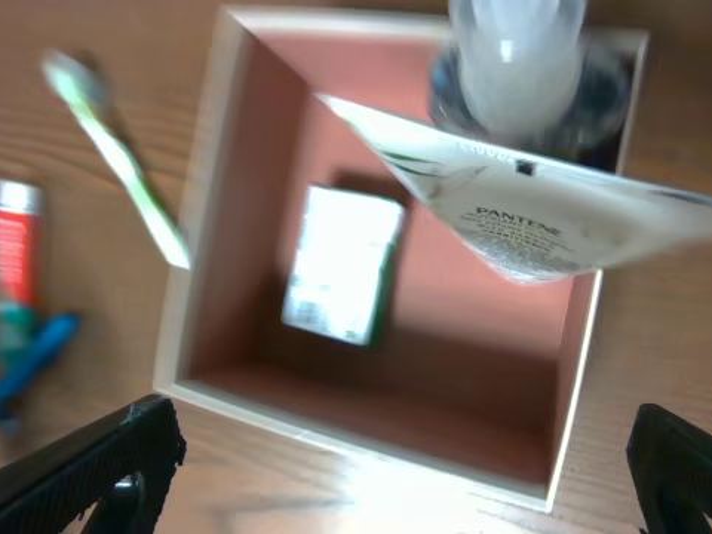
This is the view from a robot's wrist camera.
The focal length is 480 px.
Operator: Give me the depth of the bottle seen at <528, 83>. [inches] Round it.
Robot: Roughly 6 in
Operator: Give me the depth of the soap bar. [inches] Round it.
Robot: Roughly 11 in
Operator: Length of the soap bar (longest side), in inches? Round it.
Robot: Roughly 3 in
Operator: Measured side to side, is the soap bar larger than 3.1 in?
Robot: No
